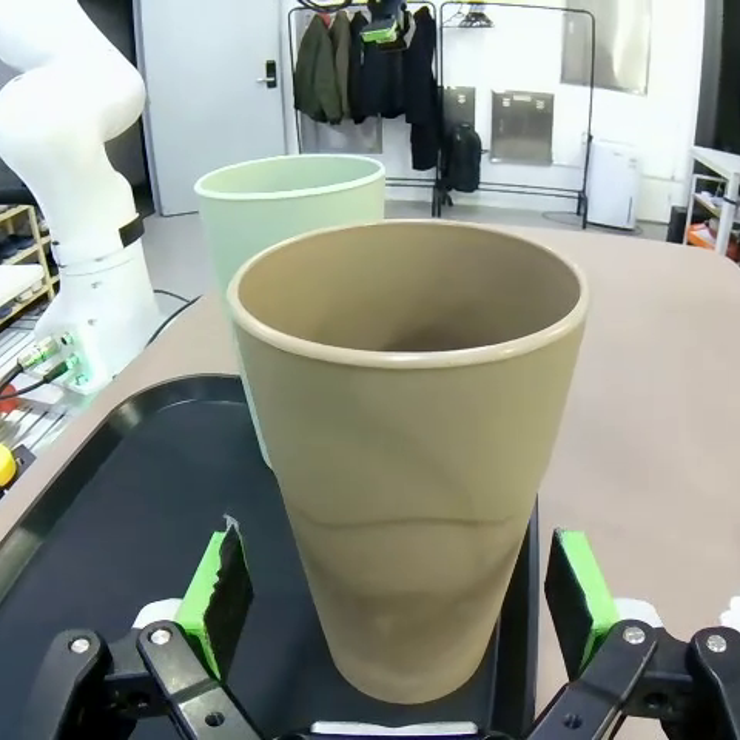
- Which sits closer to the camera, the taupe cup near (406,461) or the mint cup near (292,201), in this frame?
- the taupe cup
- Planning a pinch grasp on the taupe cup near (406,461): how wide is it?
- 0.070m
